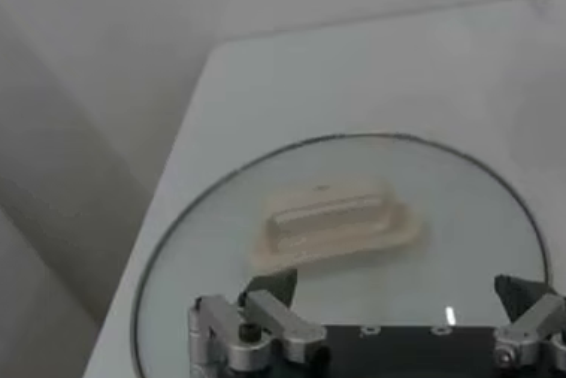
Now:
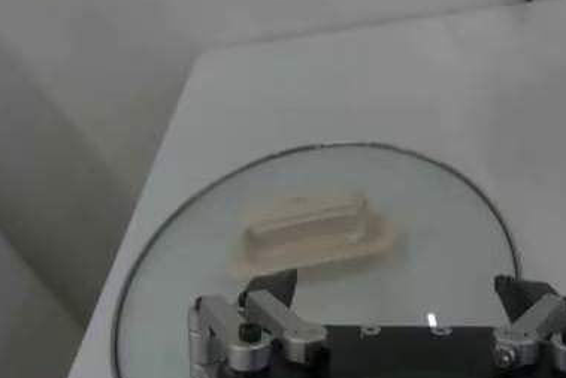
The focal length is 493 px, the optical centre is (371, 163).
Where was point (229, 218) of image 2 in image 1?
[248, 209]
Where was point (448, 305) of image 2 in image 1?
[470, 298]
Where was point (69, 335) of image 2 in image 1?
[83, 328]
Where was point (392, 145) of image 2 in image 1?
[413, 136]
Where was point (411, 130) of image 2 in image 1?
[432, 121]
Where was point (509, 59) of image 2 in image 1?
[531, 50]
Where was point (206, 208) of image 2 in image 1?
[225, 198]
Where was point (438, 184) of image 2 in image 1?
[461, 175]
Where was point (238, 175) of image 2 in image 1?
[256, 166]
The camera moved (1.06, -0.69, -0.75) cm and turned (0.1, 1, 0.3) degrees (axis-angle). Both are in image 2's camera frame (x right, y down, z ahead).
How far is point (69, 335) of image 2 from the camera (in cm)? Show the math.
In image 1: (83, 328)
Lens distortion: small
With the camera's turn undone = (83, 328) rotated by (-0.1, -1, -0.3) degrees = (72, 332)
Parallax in x = 72 − 69 = 3 px, too small to triangulate
Depth ≈ 68.1 cm
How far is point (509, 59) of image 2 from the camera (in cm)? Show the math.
In image 1: (531, 50)
Lens distortion: small
With the camera's turn undone = (531, 50) rotated by (-0.1, -1, -0.3) degrees = (521, 51)
Parallax in x = 521 − 509 = 12 px
Pixels from centre = 521 − 371 = 150 px
Depth = (focal length × move right − pixels from centre × move ahead) / parallax = (493 × 1.06 − 150 × (-0.75)) / 12 = (522.58 − (-112.5)) / 12 = 635.08 / 12 = 52.9 cm
